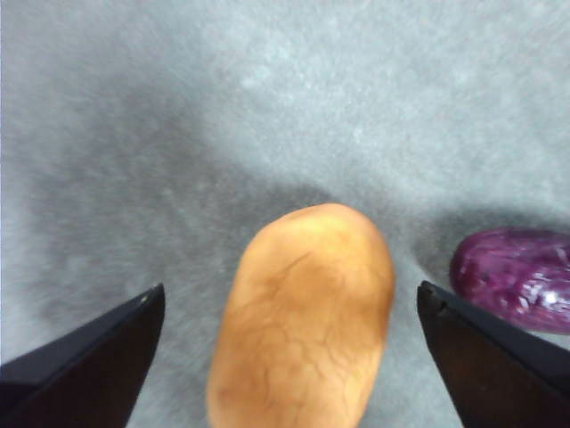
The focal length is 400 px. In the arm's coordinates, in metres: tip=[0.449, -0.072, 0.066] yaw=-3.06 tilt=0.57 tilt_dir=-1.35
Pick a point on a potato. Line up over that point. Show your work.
Potato: at (303, 321)
Where the gripper would land: (291, 296)
Offset right in the image ≈ 0.004 m
Offset up in the image ≈ -0.007 m
Image right, in the arm's axes = (cos(yaw), sin(yaw)) = (cos(-3.06), sin(-3.06)) = (-0.997, -0.082)
Image up, in the arm's axes = (-sin(yaw), cos(yaw)) = (0.082, -0.997)
Move = offset right × image right + offset up × image up = 0.004 × (-0.997, -0.082) + (-0.007) × (0.082, -0.997) = (-0.005, 0.007) m
Target = tip + move = (0.449, -0.072) + (-0.005, 0.007) = (0.444, -0.065) m
Distance to move = √((-0.005)² + 0.007²) = 0.009 m
Lined up already (within 0.02 m)? 0.009 < 0.02, so yes
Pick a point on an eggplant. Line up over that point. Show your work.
Eggplant: at (515, 277)
Where the gripper would land: (291, 296)
Offset right in the image ≈ 0.078 m
Offset up in the image ≈ 0.006 m
Image right, in the arm's axes = (cos(yaw), sin(yaw)) = (cos(-3.06), sin(-3.06)) = (-0.997, -0.082)
Image up, in the arm's axes = (-sin(yaw), cos(yaw)) = (0.082, -0.997)
Move = offset right × image right + offset up × image up = 0.078 × (-0.997, -0.082) + 0.006 × (0.082, -0.997) = (-0.077, -0.012) m
Target = tip + move = (0.449, -0.072) + (-0.077, -0.012) = (0.372, -0.084) m
Distance to move = √((-0.077)² + (-0.012)²) = 0.078 m
Lined up already (within 0.02 m)? 0.078 ≥ 0.02, so no
